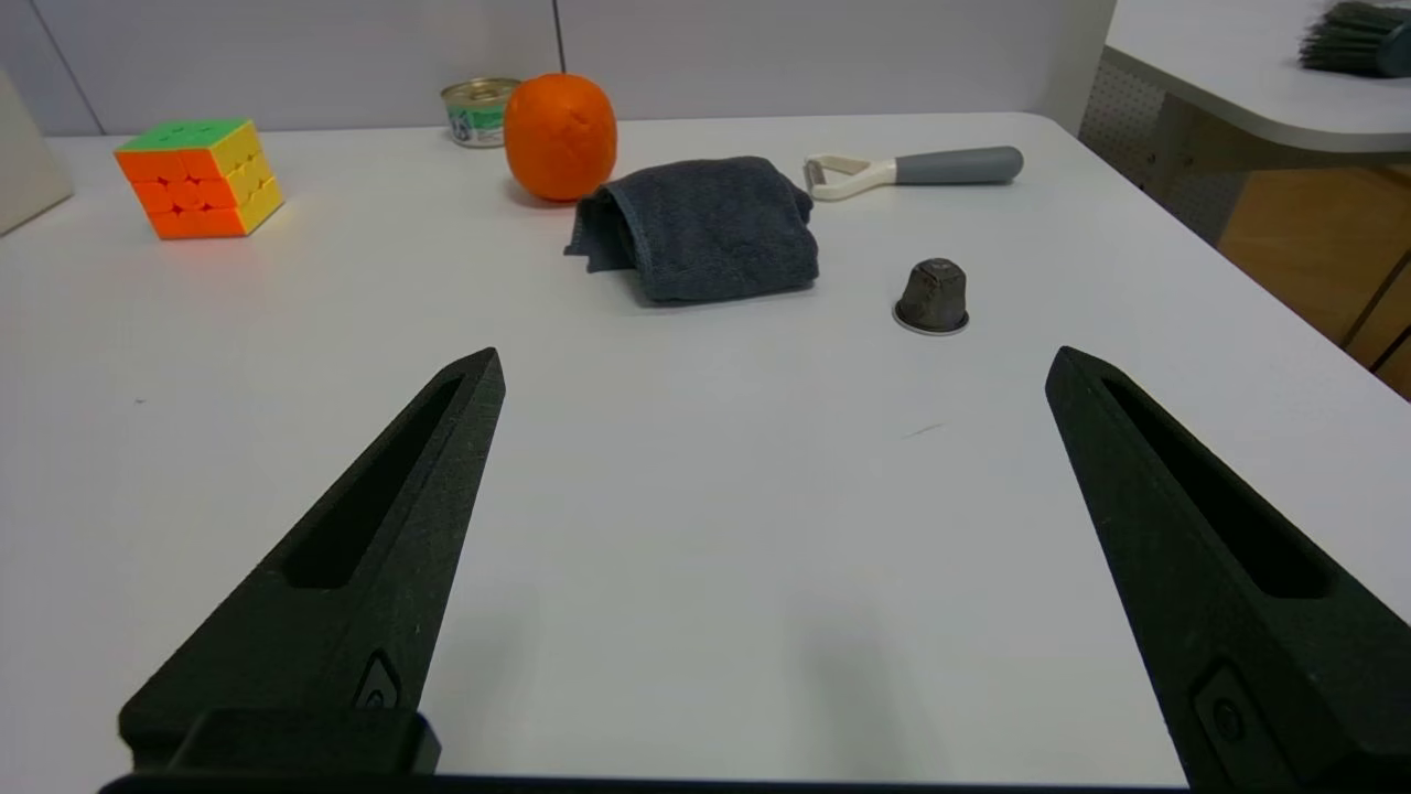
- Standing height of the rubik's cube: 56 mm.
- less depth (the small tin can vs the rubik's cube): The rubik's cube.
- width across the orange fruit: 68 mm.
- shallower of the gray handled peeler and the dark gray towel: The dark gray towel.
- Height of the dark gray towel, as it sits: 52 mm.
